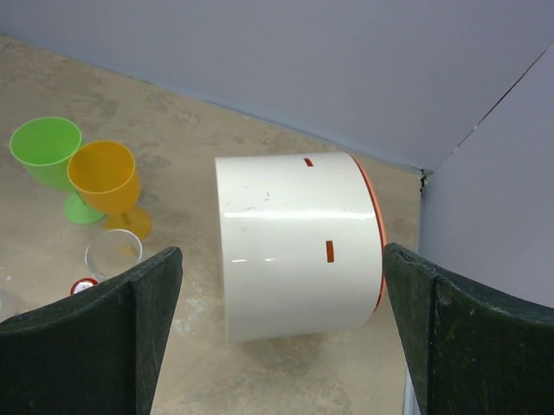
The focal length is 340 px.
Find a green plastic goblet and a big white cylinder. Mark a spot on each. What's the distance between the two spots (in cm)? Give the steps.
Green plastic goblet: at (43, 144), depth ≈ 47.3 cm
Big white cylinder: at (303, 229), depth ≈ 34.6 cm
Offset in the image plane ≈ 37.5 cm
Depth offset = 47.3 − 34.6 = 12.7 cm
Total distance = √(offset in the image plane² + depth offset²) = √(37.5² + 12.7²) = 39.6 cm
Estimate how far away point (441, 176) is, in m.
0.742
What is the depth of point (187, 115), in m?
0.725
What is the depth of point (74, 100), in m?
0.693
